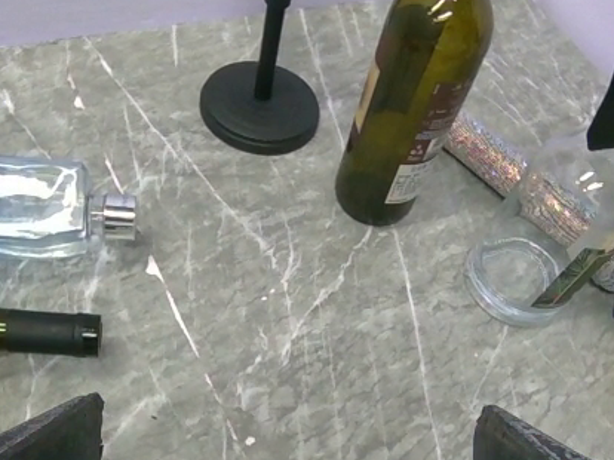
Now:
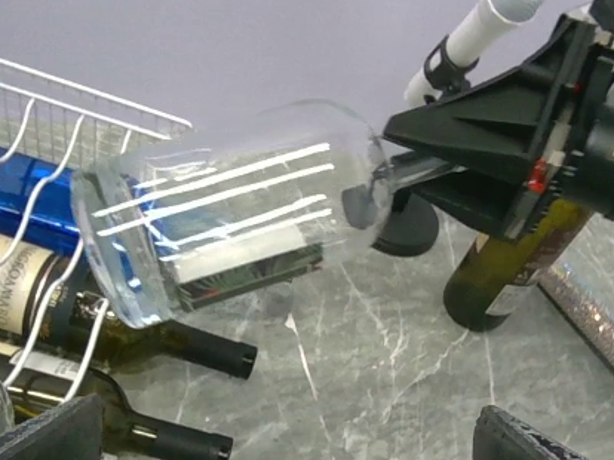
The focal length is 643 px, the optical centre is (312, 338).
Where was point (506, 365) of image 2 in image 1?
[423, 259]
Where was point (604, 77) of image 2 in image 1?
out of view
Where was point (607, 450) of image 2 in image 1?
[552, 333]
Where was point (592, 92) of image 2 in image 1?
out of view
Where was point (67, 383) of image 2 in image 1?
out of view
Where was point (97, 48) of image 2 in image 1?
out of view
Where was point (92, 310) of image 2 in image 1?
out of view
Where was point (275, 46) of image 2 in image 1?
out of view
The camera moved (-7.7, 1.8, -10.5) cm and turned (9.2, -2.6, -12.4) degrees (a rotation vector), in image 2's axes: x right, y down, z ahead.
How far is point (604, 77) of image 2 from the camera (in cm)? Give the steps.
Same point in image 1: out of view, so can't triangulate
Estimated depth: about 34.0 cm
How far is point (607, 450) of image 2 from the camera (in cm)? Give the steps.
Same point in image 1: (552, 333)
Lens distortion: small
With the camera's turn undone = (552, 333) rotated by (-9.2, 2.6, 12.4) degrees = (574, 494)
Parallax in y = 494 - 450 = 44 px
Pixels from centre = 494 - 338 = 156 px
Depth = (focal length * move down - pixels from centre * move ahead) / parallax = (643 * 1.8 - 156 * (-10.5)) / 44 = (1157.4 - (-1638)) / 44 = 2795.4 / 44 = 63.5 cm
